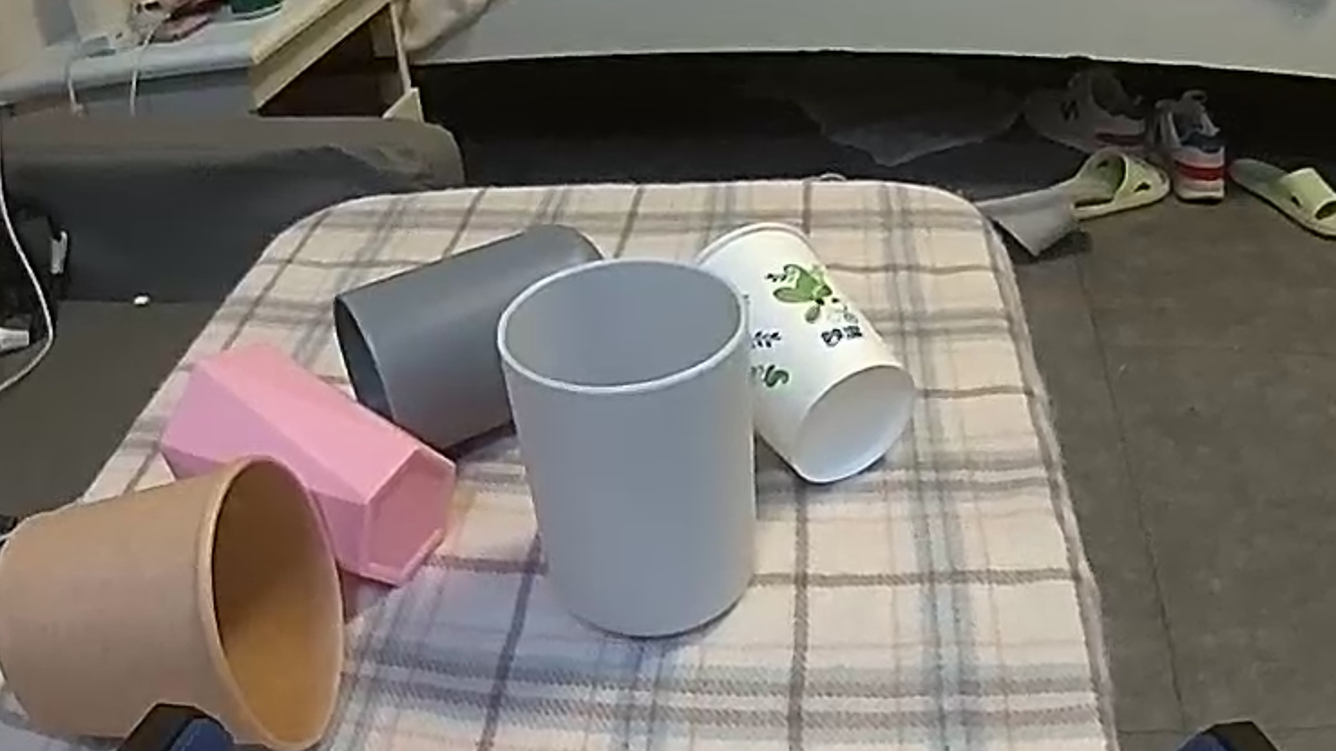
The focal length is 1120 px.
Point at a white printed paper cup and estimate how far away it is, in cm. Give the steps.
Location: (824, 379)
Endpoints: (715, 240), (875, 461)
Span in pixels = sqrt((875 - 715)**2 + (461 - 240)**2) = 273 px
Real span ~ 10.2 cm
Distance = focal length * real span / span in pixels = 1120 * 10.2 / 273 = 41.8 cm
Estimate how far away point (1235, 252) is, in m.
1.535
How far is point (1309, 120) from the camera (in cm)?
177.3
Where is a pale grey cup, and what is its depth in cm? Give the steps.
Location: (634, 321)
Endpoints: (614, 261), (648, 636)
Span in pixels = sqrt((648 - 614)**2 + (636 - 261)**2) = 377 px
Real span ~ 11.8 cm
Distance = focal length * real span / span in pixels = 1120 * 11.8 / 377 = 35.1 cm
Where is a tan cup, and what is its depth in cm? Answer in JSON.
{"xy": [190, 590], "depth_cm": 27.2}
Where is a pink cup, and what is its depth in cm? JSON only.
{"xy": [252, 402], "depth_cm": 37.1}
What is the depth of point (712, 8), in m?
1.533
